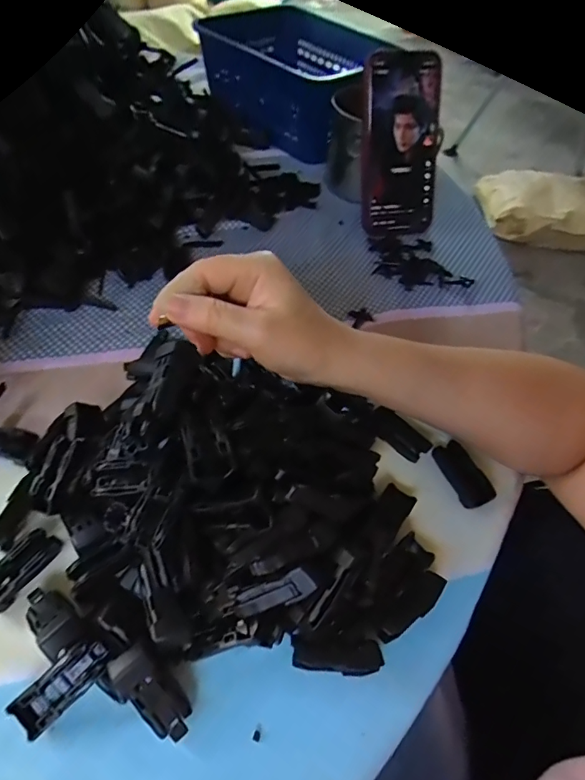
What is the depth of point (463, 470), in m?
0.325
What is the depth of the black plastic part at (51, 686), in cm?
23.6
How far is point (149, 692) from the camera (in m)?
0.229
